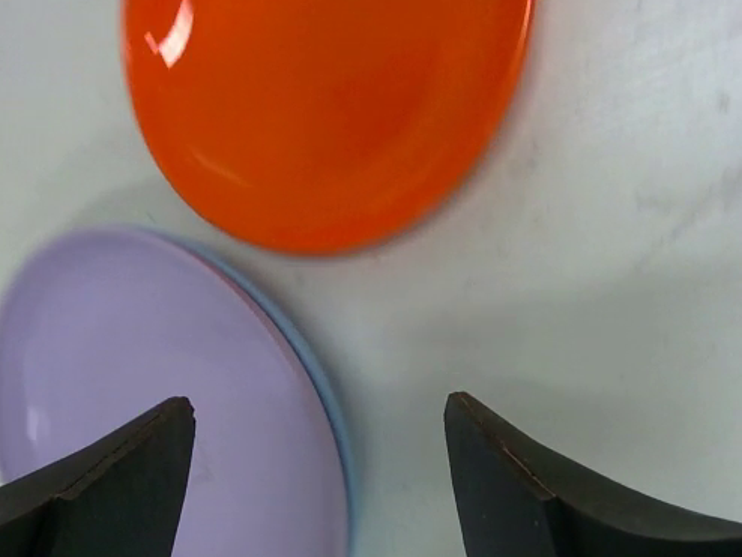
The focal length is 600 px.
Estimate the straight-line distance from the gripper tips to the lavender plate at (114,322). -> ~13.3 centimeters
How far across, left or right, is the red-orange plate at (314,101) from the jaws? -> left 0.3 centimeters
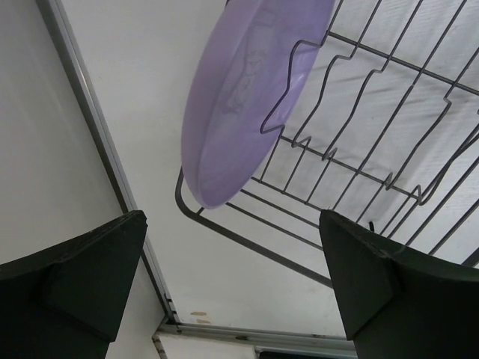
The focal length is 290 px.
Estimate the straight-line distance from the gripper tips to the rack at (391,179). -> ~24.4 centimeters
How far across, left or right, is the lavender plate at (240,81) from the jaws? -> right 0.5 centimeters
